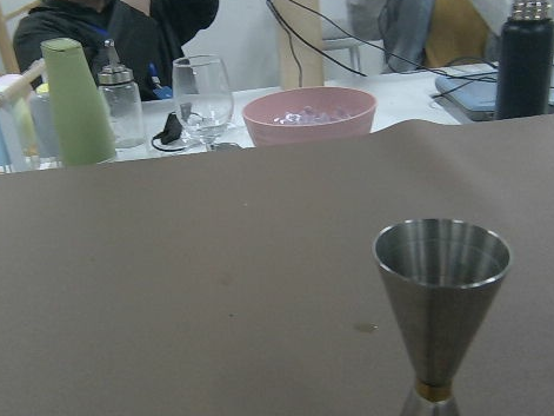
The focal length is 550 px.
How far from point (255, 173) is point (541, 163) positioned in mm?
278

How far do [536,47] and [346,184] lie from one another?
0.400m

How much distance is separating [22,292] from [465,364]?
0.314 m

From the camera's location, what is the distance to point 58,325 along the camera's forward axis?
36.7 cm

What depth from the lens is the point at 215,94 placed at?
0.686m

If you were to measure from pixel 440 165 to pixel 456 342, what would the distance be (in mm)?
378

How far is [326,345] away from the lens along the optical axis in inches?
13.01

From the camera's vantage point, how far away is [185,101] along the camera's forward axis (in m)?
0.684

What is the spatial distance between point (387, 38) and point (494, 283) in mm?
1543

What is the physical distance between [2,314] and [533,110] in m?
0.716

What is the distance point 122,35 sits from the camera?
116.7cm

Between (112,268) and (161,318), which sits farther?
(112,268)

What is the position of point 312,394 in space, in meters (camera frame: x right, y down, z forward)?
(0.019, 0.101, 0.297)

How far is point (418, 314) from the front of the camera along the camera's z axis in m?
0.195

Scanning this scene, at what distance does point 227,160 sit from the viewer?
2.020 feet

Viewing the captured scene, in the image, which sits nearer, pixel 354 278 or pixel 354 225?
pixel 354 278

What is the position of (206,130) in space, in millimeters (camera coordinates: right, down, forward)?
(-91, -100, 703)

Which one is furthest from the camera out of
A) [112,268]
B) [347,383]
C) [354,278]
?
[112,268]

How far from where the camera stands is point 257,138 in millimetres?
775

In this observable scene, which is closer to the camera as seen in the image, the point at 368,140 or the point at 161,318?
the point at 161,318

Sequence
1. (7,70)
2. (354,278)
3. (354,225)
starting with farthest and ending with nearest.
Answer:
(7,70) > (354,225) > (354,278)

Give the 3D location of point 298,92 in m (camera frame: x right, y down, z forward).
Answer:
(0.034, -0.188, 0.894)

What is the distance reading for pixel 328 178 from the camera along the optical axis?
0.550 m
